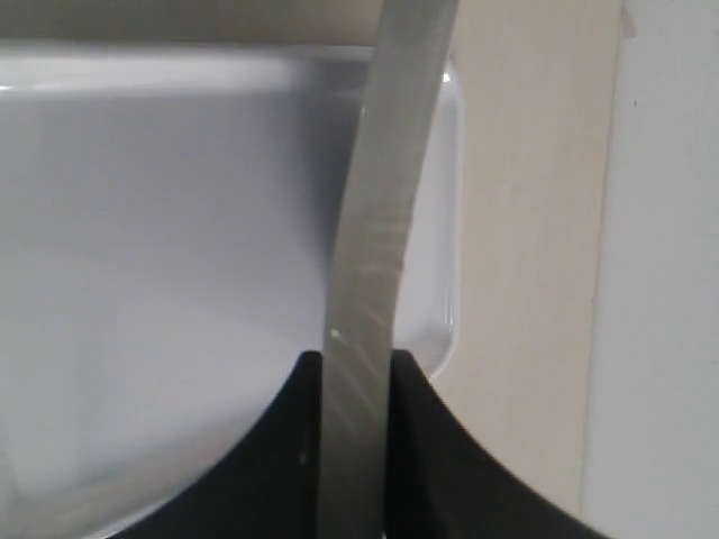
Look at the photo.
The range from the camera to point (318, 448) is 88 millimeters.
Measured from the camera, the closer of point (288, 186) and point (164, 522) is point (164, 522).
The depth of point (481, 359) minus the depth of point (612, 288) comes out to -69 millimeters.
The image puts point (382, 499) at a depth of 90 millimeters.
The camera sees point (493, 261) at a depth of 387 millimeters.
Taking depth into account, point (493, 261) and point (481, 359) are 74 millimeters apart.
